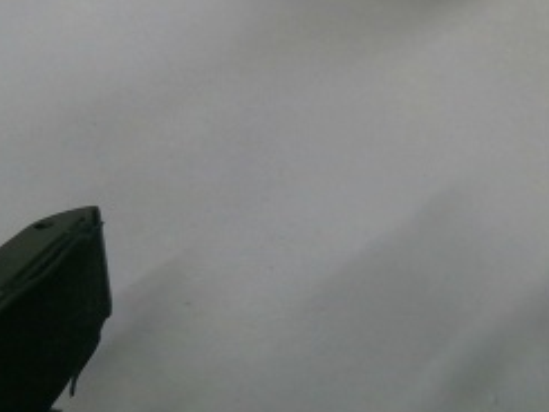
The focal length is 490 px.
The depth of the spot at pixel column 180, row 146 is 5.3 inches.
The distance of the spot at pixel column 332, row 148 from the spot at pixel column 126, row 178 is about 2.2 inches.
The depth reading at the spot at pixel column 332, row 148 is 5.4 inches.
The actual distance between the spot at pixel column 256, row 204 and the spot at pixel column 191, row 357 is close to 1.6 inches.
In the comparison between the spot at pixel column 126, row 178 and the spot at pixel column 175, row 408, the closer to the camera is the spot at pixel column 175, row 408.
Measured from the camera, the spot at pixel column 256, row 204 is 5.0 inches away.
